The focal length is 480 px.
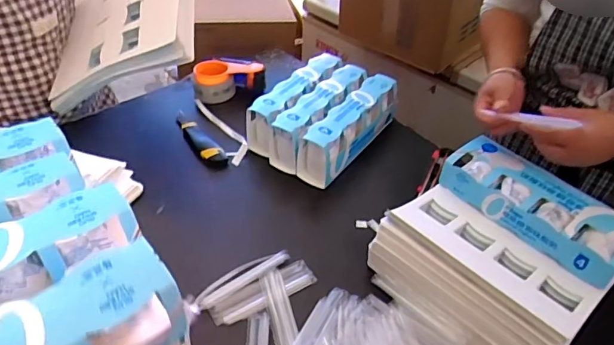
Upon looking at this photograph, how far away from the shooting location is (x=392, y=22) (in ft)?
3.76

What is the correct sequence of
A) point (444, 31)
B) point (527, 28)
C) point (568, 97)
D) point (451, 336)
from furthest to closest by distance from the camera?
1. point (444, 31)
2. point (527, 28)
3. point (568, 97)
4. point (451, 336)

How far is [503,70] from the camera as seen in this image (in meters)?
0.78

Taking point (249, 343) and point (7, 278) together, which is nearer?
point (7, 278)

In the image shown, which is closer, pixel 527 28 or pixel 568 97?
pixel 568 97

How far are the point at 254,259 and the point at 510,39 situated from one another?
56.3cm

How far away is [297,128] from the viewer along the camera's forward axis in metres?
0.83

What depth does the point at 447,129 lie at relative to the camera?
124.7 cm

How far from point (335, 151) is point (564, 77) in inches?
14.73

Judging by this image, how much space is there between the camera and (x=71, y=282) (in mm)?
323

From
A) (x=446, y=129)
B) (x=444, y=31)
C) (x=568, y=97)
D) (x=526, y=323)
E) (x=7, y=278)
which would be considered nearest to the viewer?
(x=7, y=278)

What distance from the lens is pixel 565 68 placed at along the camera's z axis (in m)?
0.72

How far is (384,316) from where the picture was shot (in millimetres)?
635

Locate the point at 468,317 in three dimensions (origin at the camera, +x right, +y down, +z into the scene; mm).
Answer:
(207, 187, 613)

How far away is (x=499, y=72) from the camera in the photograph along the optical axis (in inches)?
30.65

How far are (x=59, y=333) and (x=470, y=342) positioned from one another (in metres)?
0.49

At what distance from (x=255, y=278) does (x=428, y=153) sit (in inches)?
16.97

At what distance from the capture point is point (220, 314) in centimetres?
65.9

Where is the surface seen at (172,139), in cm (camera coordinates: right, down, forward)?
(-26.5, -6.4, 93.8)

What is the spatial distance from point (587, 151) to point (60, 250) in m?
0.66

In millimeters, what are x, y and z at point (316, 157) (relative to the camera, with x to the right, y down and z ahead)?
(16, -26, 844)

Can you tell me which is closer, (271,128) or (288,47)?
(271,128)

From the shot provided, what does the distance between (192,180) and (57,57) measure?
14.08 inches
